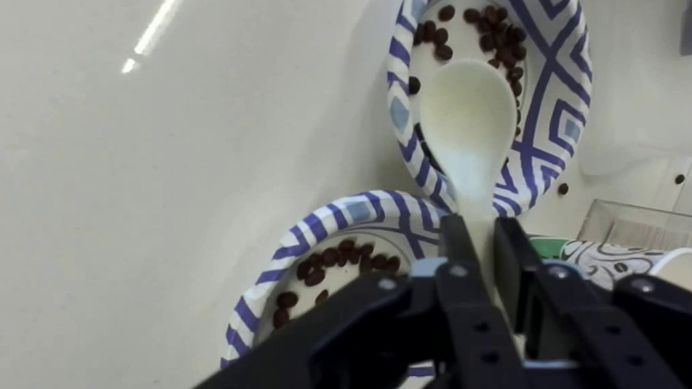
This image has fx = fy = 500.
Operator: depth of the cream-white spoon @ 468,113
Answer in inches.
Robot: around 7.7 inches
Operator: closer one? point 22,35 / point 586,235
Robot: point 22,35
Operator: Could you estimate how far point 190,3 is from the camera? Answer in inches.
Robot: around 8.5 inches
